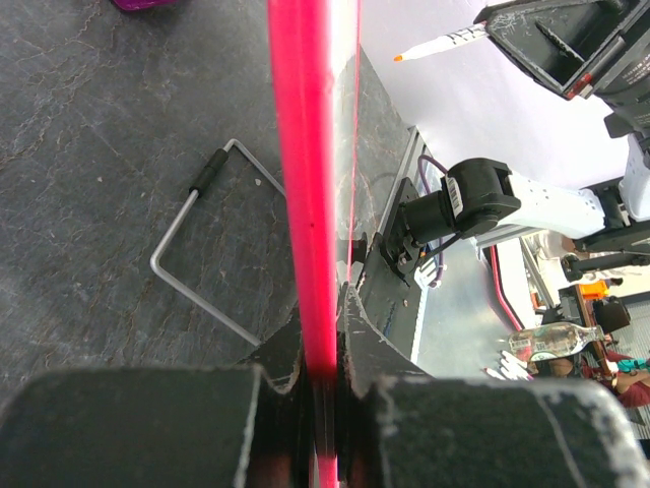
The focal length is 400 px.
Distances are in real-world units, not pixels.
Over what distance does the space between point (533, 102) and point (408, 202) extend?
0.35 metres

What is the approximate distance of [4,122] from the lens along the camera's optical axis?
0.20 metres

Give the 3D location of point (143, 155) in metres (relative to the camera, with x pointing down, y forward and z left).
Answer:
(-0.058, 0.257, 0.122)

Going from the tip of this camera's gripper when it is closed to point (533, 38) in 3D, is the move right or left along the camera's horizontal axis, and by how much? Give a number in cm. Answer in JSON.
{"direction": "right", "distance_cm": 15.0}

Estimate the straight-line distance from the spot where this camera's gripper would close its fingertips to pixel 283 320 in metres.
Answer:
0.17

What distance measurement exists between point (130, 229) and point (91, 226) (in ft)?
0.07

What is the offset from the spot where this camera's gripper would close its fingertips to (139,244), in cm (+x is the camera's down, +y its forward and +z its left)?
(-2.0, 8.6, 11.1)

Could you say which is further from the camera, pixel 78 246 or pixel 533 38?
pixel 533 38

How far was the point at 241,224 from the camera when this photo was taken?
12.21 inches

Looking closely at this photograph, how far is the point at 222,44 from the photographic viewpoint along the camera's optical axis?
365 millimetres

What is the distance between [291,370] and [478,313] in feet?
2.38

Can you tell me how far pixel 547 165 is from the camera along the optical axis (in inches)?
30.72

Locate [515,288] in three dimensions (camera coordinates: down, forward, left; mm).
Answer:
(107, 976, -453)

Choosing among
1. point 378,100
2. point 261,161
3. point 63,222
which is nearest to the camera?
point 63,222

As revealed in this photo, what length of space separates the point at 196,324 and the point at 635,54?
1.196 feet

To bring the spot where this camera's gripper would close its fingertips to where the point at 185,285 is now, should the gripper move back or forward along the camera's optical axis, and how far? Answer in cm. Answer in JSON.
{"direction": "forward", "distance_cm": 10.3}

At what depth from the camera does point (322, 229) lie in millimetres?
58

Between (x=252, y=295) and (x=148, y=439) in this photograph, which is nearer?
(x=148, y=439)

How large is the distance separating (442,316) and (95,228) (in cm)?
48.3

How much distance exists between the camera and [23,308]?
179 millimetres

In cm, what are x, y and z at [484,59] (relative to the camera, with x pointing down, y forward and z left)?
(-31.9, 68.0, -26.4)

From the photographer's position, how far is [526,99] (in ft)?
2.32

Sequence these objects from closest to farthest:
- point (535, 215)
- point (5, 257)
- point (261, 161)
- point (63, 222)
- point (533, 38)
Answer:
point (5, 257), point (63, 222), point (533, 38), point (261, 161), point (535, 215)

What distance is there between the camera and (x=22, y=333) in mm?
176

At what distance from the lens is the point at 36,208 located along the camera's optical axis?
0.644 feet

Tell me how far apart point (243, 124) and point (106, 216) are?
6.46 inches

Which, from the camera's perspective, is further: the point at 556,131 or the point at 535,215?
the point at 556,131
